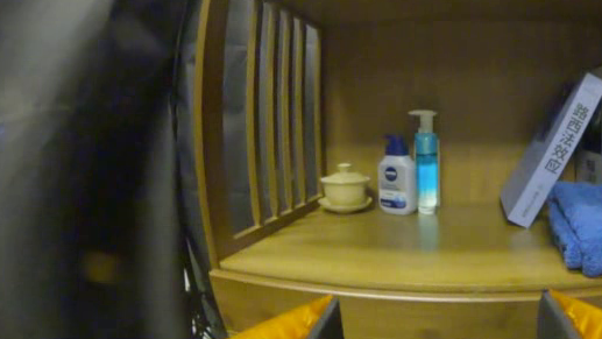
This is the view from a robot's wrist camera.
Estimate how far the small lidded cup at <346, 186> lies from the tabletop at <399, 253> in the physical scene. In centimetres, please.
21.8 centimetres
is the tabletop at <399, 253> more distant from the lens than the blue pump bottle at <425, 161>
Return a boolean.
False
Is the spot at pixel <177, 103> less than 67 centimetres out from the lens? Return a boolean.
False
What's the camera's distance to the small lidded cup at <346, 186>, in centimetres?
62.4 centimetres
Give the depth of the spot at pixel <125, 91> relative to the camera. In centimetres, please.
73.5 centimetres
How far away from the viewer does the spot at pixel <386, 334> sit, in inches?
13.4 inches
